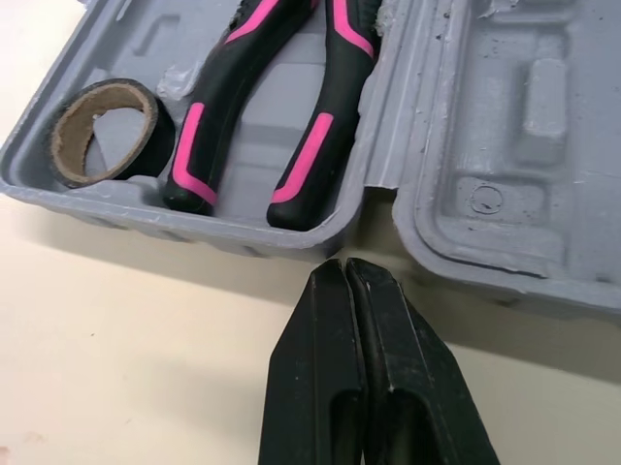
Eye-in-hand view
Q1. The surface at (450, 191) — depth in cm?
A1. 9.3

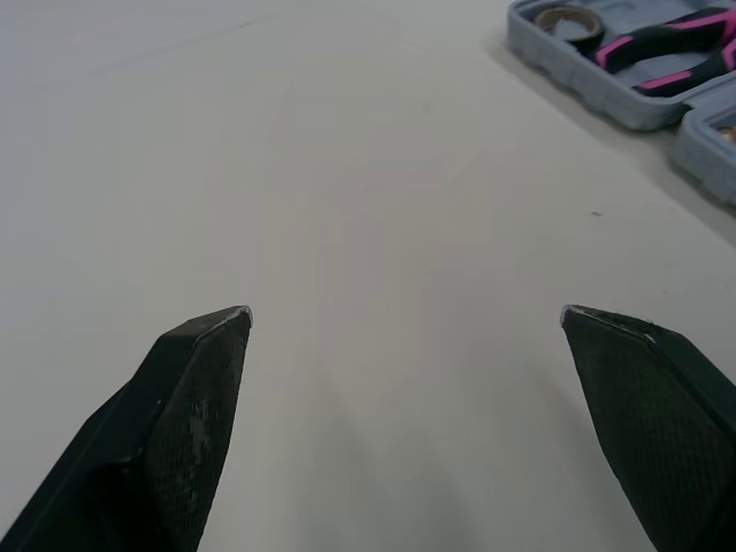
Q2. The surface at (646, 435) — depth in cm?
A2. 7.1

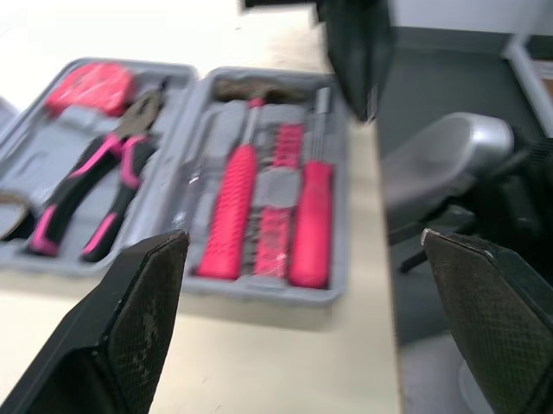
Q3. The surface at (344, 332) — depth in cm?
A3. 18.5

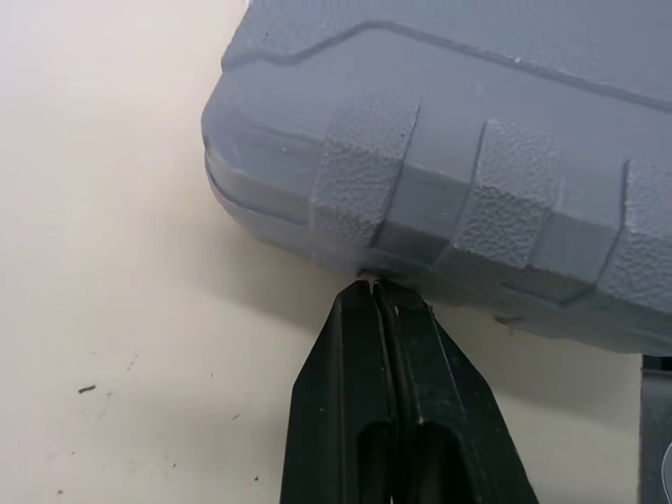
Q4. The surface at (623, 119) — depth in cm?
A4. 6.6

